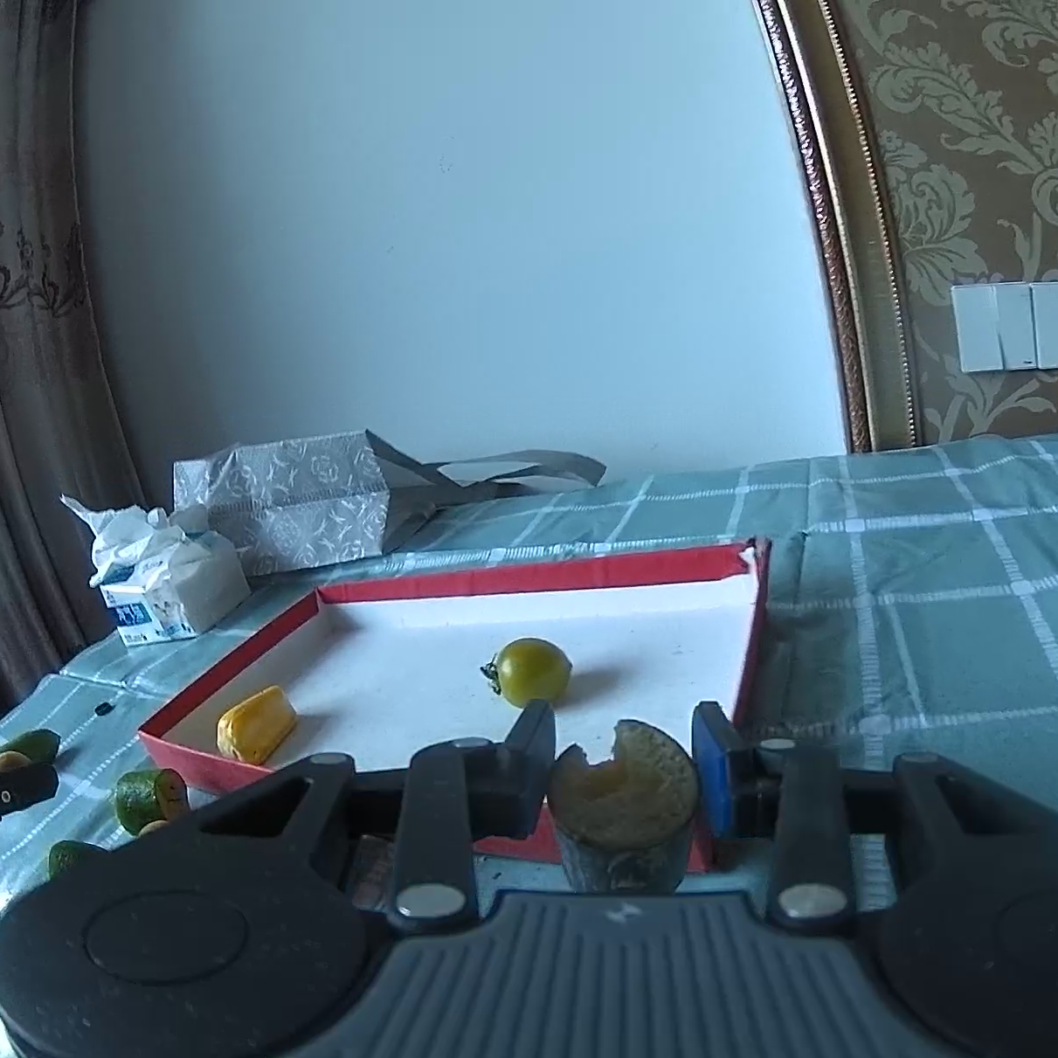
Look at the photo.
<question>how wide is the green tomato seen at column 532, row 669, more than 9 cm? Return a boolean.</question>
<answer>False</answer>
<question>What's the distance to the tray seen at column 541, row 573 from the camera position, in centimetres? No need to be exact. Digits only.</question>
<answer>39</answer>
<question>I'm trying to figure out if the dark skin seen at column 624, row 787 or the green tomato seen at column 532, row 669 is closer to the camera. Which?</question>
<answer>dark skin</answer>
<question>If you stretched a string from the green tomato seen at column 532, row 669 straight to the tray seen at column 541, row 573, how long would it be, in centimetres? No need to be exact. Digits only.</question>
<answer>10</answer>
